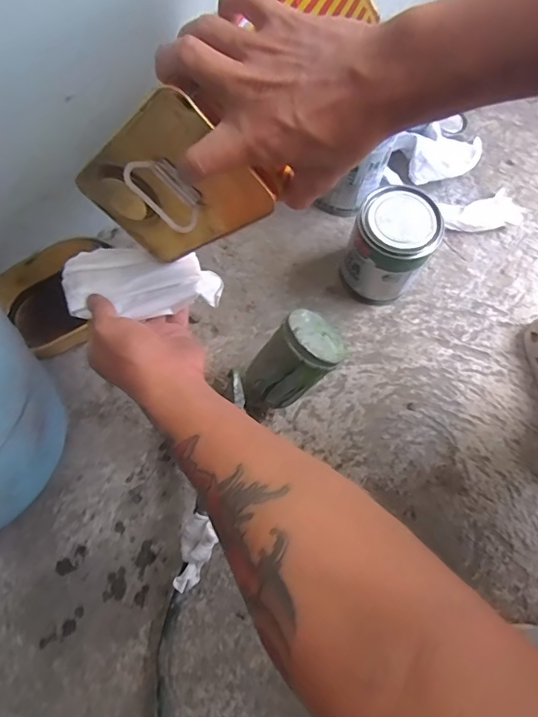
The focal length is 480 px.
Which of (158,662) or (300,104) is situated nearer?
(300,104)

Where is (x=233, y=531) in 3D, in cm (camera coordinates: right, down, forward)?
(-1.9, 9.4, 26.1)

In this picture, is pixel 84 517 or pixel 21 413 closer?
pixel 21 413

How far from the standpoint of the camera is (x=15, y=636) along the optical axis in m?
0.546

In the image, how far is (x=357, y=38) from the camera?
267 millimetres

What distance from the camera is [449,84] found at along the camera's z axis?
0.247 meters

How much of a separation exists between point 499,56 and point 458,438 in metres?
0.494

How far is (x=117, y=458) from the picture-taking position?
610 mm

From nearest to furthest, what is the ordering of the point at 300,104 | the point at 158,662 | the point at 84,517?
the point at 300,104
the point at 158,662
the point at 84,517

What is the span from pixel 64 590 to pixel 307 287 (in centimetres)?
49.8

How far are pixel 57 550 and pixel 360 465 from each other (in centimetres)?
38.8

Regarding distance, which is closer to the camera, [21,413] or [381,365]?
[21,413]

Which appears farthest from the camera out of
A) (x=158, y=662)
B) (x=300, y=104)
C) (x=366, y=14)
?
(x=158, y=662)

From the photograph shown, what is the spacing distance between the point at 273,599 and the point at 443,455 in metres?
0.456

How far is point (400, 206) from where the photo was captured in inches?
23.05

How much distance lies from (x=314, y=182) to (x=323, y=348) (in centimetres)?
23.5

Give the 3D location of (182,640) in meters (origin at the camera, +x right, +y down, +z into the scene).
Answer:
(-0.099, 0.323, 0.548)

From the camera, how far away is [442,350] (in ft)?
2.207

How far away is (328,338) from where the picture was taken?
21.42 inches

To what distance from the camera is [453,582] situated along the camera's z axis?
0.225 m

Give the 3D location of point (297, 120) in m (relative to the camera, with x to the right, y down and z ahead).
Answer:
(0.016, -0.138, 0.278)

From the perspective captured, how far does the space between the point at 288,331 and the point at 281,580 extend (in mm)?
321

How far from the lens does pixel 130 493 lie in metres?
0.592
